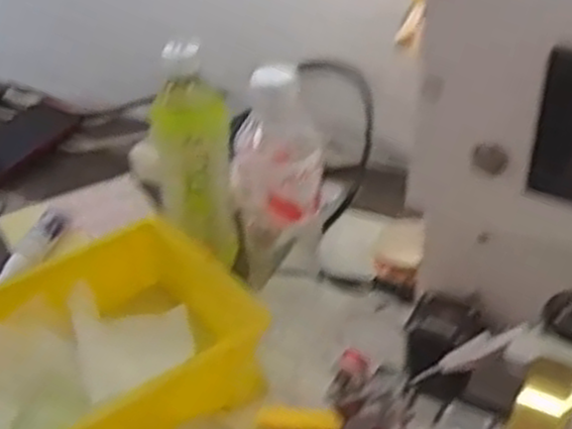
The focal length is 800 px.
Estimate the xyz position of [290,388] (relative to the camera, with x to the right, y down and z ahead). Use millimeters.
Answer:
(3, 146, 672)

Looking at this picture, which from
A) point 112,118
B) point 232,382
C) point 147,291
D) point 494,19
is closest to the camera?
point 494,19

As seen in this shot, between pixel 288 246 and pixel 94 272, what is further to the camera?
pixel 288 246

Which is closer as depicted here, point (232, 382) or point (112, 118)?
point (232, 382)

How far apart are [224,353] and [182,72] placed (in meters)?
0.222

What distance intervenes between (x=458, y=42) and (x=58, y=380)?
45.2 cm

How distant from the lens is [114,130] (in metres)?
0.945

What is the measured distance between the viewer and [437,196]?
0.497 metres

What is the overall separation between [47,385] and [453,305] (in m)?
0.355

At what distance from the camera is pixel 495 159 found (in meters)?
0.443

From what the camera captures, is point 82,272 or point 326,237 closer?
point 82,272

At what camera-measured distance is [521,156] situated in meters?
0.439

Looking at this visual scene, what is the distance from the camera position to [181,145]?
65.0cm

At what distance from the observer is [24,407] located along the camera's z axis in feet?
2.184

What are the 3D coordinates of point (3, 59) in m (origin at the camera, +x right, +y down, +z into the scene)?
(-0.489, -0.269, 1.353)

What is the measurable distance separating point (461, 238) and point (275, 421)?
0.544ft

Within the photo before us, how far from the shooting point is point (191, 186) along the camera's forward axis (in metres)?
0.674

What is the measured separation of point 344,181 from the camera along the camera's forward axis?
2.657 ft

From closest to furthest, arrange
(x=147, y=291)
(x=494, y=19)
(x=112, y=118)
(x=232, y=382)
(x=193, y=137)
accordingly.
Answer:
(x=494, y=19) → (x=232, y=382) → (x=193, y=137) → (x=147, y=291) → (x=112, y=118)

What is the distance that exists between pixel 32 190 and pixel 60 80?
42.2cm

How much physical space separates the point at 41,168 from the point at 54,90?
39.7 centimetres

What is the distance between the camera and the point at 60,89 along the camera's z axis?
1238mm

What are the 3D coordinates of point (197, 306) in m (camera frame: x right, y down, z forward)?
(-0.083, 0.086, 0.739)
